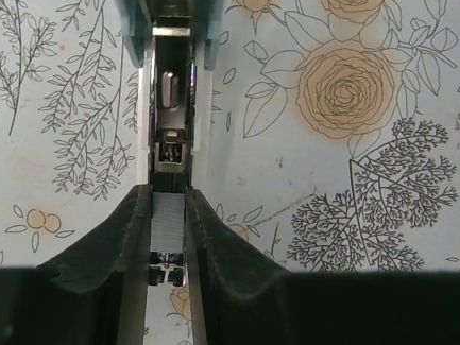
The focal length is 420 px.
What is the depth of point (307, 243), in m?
0.184
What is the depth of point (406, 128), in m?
0.170
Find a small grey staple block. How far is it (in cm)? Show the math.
Location: (167, 219)
Endpoints: (166, 253), (168, 193)
Apparent span = √((168 − 166)² + (253 − 193)²) = 60 px
Physical span ≈ 2.4 cm
Distance from the camera = focal length × physical span / apparent span = 420 × 2.4 / 60 = 16.8 cm
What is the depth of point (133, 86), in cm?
17.5
